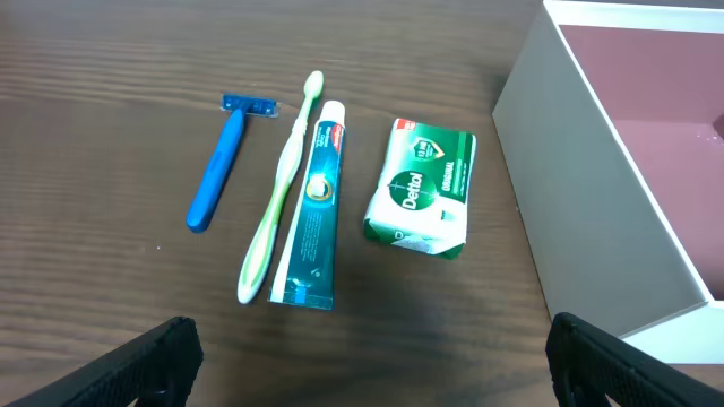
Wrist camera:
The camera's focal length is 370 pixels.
Along the image's horizontal, which way should someone push the soap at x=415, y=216 to move it toward the toothpaste tube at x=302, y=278, left or right?
Left.
To drag a cursor across this photo from the soap to the toothpaste tube, which way would you move the mouse, left or right?
Left.
